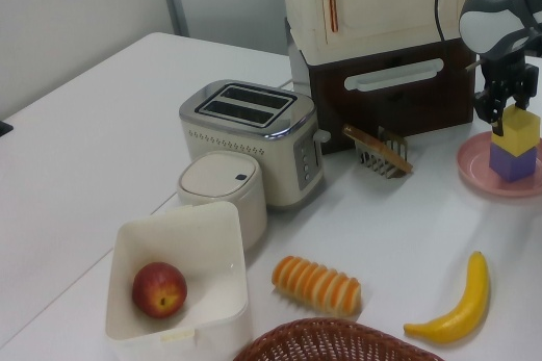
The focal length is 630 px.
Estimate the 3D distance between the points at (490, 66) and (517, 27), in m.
0.229
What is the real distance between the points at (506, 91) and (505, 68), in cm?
5.5
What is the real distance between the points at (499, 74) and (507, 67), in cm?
1.8
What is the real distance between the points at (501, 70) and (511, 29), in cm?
21.7
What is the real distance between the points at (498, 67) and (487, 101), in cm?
6.7
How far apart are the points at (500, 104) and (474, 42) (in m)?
0.235
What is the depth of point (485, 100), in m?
1.106
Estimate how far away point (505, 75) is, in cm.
108.6
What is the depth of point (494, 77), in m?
1.097
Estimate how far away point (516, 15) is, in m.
0.854
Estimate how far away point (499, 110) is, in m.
1.138
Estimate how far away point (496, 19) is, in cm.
88.4
